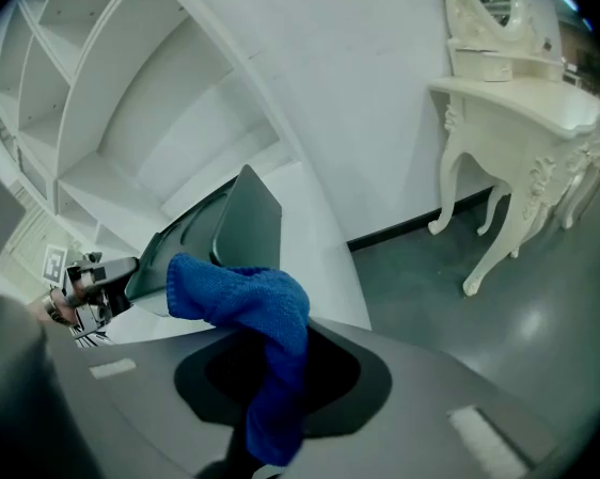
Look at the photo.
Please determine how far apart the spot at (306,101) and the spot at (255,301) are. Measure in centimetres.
58.4
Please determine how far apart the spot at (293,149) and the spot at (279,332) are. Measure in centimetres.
31.6
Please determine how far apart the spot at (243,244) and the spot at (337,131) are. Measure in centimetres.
56.2
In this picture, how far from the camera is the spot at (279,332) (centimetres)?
7.7
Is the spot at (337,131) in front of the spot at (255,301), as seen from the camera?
No
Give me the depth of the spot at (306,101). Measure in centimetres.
42.2
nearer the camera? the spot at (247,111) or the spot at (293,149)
spot at (293,149)
